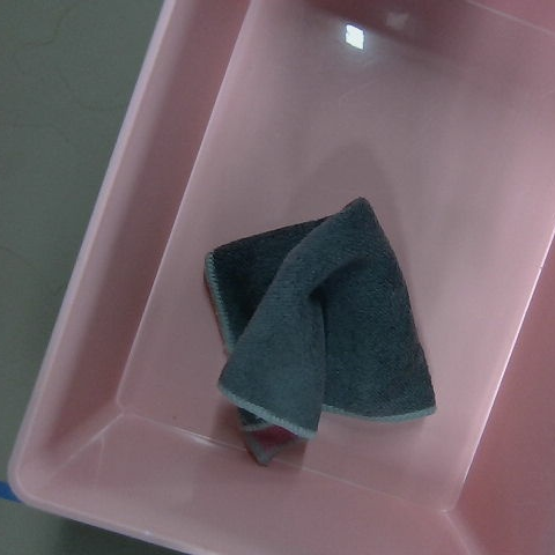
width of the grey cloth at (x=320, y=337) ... 4 in
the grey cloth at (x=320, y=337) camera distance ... 11 in
